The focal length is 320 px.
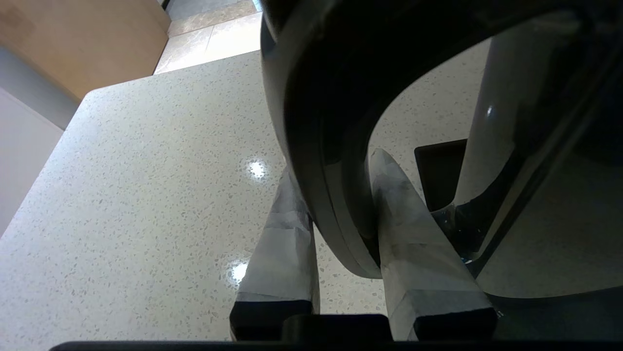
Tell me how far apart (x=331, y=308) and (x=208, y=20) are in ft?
10.257

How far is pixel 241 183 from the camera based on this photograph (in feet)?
1.151

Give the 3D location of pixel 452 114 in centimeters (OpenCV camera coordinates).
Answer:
(14.1, -6.6, 31.5)

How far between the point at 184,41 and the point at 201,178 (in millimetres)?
2826

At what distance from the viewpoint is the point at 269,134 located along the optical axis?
377mm

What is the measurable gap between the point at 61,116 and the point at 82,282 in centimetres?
199.4

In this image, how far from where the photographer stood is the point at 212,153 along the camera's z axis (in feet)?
1.281

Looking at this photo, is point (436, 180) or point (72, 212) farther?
point (72, 212)

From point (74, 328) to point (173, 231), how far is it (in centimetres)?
13.3

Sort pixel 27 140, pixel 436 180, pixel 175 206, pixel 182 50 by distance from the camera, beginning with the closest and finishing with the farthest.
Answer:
pixel 436 180 → pixel 175 206 → pixel 27 140 → pixel 182 50

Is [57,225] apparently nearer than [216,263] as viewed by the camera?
No

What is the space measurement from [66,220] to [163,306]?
0.221 metres

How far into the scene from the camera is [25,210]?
0.450 meters

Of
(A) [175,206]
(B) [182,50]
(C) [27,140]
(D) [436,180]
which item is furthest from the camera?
(B) [182,50]

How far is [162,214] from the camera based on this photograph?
1.194ft

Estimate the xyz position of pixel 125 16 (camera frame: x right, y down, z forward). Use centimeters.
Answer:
(-137.1, -121.4, 232.0)

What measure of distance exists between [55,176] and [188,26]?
2.908m

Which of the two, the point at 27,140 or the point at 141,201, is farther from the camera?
the point at 27,140

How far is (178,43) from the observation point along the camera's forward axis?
2.765 meters

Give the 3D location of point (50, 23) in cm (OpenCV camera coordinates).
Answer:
(-144.2, -87.6, 174.4)

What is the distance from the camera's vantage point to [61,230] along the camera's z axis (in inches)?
15.94

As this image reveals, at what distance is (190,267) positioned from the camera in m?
0.315

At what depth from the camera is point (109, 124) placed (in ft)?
1.655
